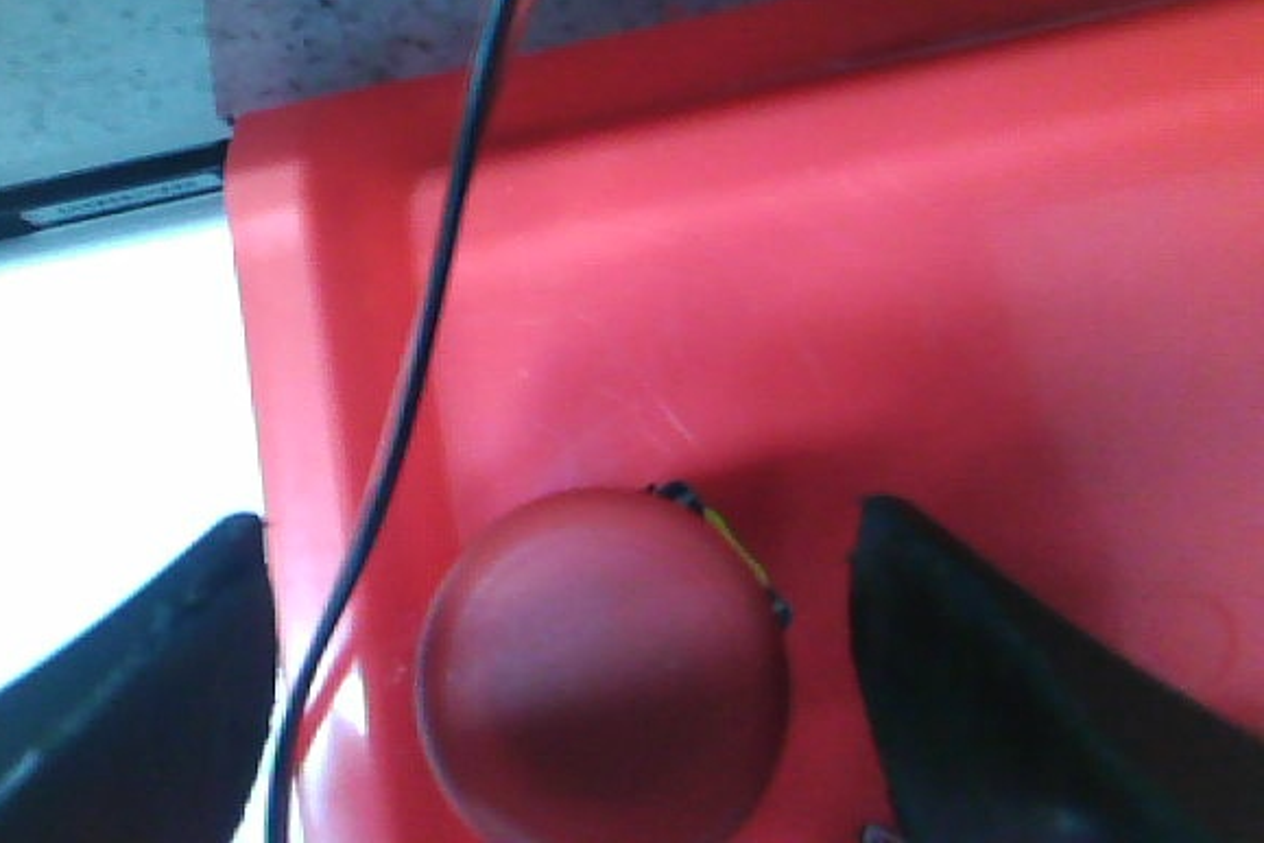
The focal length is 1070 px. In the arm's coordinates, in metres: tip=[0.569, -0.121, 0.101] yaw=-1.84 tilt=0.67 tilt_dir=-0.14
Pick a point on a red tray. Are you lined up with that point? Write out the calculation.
Red tray: at (955, 280)
Where the gripper would land if lowered vertically: (586, 588)
Offset right in the picture ≈ 0.060 m
Offset up in the picture ≈ 0.054 m
Picture right, in the arm's axes = (cos(yaw), sin(yaw)) = (cos(-1.84), sin(-1.84)) = (-0.266, -0.964)
Picture up, in the arm's axes = (-sin(yaw), cos(yaw)) = (0.964, -0.266)
Move = offset right · picture right + offset up · picture up = 0.060 · (-0.266, -0.964) + 0.054 · (0.964, -0.266) = (0.036, -0.072) m
New position = tip + move = (0.569, -0.121) + (0.036, -0.072) = (0.605, -0.193) m
Distance to move = √(0.036² + (-0.072)²) = 0.080 m
Lined up (within 0.02 m)? 0.080 ≥ 0.02, so no
